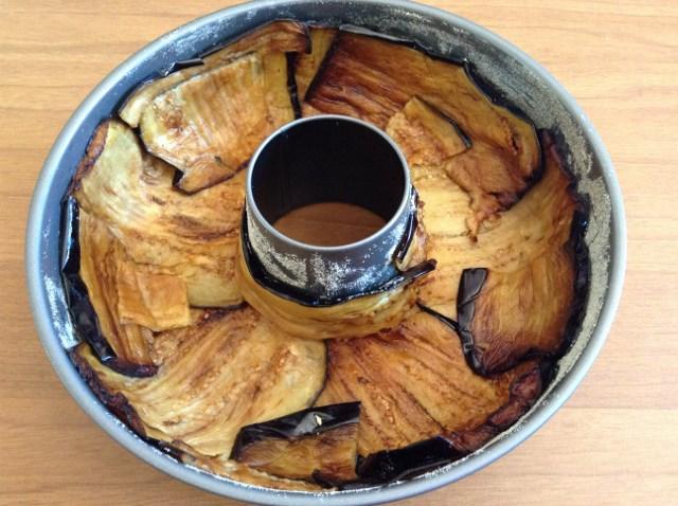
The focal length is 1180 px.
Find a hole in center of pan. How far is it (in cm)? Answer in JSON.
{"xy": [328, 181], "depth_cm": 56.2}
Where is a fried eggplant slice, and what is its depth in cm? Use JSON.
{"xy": [218, 381], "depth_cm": 50.6}
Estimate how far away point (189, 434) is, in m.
0.488
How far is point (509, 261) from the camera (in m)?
0.525
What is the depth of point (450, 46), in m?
0.531
